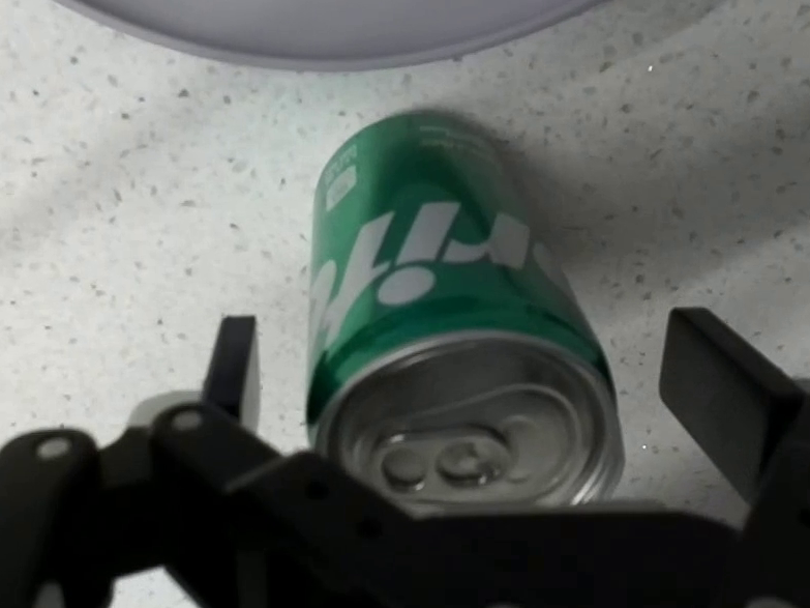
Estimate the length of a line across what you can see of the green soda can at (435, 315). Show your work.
Physical size ≈ 5.1 cm
Edges: (309, 332), (573, 298)
Apparent size = √((573 − 309)² + (332 − 298)²) = 266 px
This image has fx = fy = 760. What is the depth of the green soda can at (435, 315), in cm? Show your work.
Depth = focal length × physical size ÷ apparent size = 760 × 5.1 ÷ 266 = 14.6 cm
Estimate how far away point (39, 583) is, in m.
0.083
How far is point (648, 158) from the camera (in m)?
0.216
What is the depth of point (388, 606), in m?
0.072
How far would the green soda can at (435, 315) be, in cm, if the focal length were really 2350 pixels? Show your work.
Depth = focal length × physical size ÷ apparent size = 2350 × 5.1 ÷ 266 = 45.1 cm
